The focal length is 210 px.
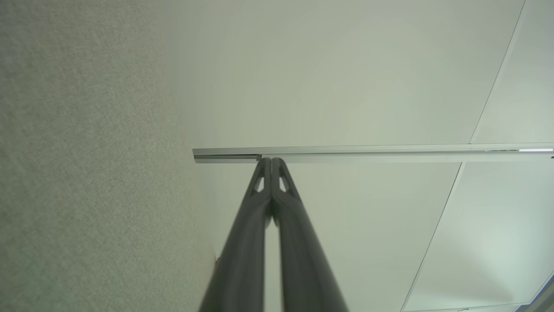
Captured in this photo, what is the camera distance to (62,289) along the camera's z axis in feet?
0.486

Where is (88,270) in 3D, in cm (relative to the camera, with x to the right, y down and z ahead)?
(-16.2, 10.6, 17.2)

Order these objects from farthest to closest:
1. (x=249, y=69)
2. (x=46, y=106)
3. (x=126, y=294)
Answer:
(x=249, y=69) → (x=126, y=294) → (x=46, y=106)

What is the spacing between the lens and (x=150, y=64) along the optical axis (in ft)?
0.943

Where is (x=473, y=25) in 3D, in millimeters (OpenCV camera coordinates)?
(592, -366, 606)

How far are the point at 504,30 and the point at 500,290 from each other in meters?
1.445

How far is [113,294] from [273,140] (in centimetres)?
60.4

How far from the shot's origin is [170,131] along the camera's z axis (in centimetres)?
33.4

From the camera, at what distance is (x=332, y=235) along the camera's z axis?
0.968m

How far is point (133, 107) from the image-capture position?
24.3 cm

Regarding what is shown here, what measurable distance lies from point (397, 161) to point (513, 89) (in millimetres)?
454

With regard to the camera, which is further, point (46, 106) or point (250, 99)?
point (250, 99)

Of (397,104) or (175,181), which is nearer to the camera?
(175,181)

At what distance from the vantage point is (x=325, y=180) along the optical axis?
2.743ft

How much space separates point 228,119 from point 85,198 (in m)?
0.563

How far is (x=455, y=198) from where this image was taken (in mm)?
881

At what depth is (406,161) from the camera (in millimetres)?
805

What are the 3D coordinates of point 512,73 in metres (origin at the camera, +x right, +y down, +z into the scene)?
(0.785, -0.245, 0.664)

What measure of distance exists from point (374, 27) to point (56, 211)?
2.474ft

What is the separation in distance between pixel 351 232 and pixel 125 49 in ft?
3.359

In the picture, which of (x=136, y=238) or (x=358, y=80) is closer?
(x=136, y=238)

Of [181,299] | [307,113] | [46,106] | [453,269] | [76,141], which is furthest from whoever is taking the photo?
[453,269]

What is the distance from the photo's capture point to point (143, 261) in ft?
0.797
